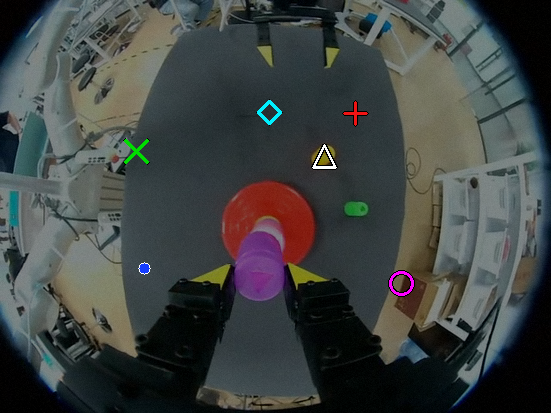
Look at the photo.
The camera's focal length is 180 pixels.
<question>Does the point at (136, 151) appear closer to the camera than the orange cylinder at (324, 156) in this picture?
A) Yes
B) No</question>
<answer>B)</answer>
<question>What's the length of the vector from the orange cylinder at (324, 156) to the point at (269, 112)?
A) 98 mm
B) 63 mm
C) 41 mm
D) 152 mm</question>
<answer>D)</answer>
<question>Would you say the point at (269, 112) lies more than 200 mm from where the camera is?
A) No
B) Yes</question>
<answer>B)</answer>
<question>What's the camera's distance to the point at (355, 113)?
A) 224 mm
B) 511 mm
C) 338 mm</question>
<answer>C)</answer>
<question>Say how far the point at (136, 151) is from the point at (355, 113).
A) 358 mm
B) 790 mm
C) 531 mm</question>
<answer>C)</answer>
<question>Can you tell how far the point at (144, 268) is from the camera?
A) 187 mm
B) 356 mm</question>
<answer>B)</answer>
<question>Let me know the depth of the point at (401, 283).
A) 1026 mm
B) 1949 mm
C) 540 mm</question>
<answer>A)</answer>
